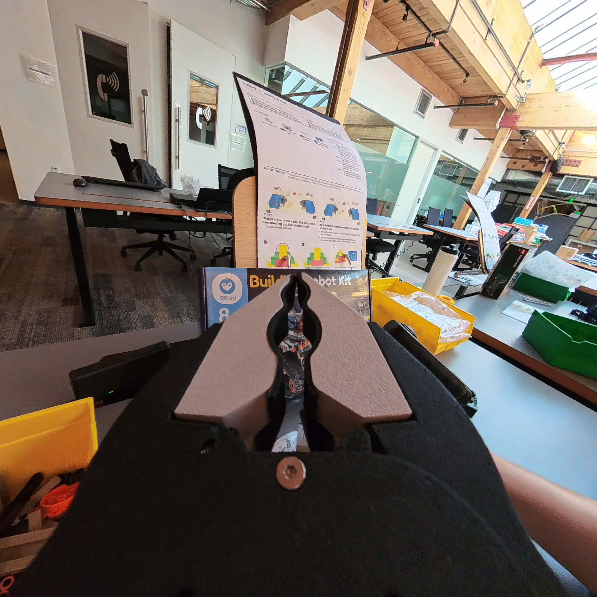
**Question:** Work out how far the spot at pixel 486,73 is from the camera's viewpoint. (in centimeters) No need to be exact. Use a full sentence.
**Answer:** The spot at pixel 486,73 appears at a camera distance of 407 centimeters.

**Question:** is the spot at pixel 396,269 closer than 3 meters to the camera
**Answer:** no

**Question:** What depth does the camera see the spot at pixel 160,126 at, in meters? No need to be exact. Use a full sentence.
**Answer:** The spot at pixel 160,126 is at a depth of 3.44 meters.

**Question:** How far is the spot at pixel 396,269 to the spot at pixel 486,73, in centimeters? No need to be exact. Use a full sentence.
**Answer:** The distance from the spot at pixel 396,269 to the spot at pixel 486,73 is 345 centimeters.

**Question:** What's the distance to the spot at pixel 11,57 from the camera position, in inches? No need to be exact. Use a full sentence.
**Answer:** From where the picture was taken, the spot at pixel 11,57 is about 102 inches away.

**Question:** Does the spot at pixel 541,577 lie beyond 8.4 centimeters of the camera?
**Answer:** no

